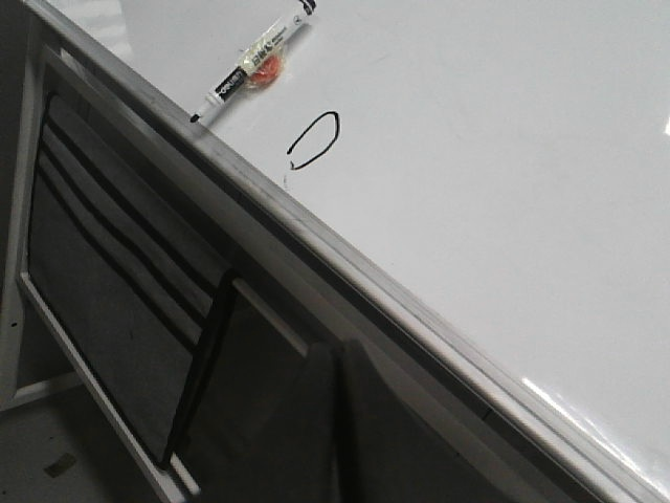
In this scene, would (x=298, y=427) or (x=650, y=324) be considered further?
(x=650, y=324)

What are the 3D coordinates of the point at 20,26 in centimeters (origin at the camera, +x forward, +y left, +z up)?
(63.9, 39.5, 26.5)

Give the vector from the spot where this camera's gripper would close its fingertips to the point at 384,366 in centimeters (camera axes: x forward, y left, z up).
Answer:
(23.9, -3.1, -5.5)

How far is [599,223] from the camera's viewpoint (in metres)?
0.30

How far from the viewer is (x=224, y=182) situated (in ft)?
1.35

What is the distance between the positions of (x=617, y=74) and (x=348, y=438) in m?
0.32

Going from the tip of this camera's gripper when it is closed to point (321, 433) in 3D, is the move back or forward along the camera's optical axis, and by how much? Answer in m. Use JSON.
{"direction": "back", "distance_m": 0.040}

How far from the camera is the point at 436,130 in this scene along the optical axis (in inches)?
14.09

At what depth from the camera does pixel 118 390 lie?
0.65 metres

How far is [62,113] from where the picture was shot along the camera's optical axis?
2.121ft

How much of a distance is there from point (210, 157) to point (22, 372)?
2.715ft

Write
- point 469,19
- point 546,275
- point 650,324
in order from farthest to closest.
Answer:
1. point 469,19
2. point 546,275
3. point 650,324

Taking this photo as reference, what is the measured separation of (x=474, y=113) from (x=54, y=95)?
0.55 m

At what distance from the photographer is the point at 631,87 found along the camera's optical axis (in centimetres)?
31.8

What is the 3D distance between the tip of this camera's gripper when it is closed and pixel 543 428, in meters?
0.20

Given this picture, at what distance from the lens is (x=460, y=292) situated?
1.032 ft

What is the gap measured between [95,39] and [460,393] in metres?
0.49

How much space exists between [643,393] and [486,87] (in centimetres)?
21.2

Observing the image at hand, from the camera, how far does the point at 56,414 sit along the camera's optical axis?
42.60 inches

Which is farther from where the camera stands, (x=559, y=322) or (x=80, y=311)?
(x=80, y=311)

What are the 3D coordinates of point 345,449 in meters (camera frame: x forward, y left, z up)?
(0.094, -0.001, -0.038)

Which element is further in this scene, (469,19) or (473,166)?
(469,19)

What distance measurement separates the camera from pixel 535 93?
340 millimetres

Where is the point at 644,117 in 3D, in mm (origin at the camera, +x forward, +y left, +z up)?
(309, -182, 73)

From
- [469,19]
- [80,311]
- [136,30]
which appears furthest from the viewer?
[80,311]

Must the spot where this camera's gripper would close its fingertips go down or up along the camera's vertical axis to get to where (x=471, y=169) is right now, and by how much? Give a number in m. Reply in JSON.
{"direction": "up", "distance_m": 0.079}

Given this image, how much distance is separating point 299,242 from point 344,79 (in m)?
0.14
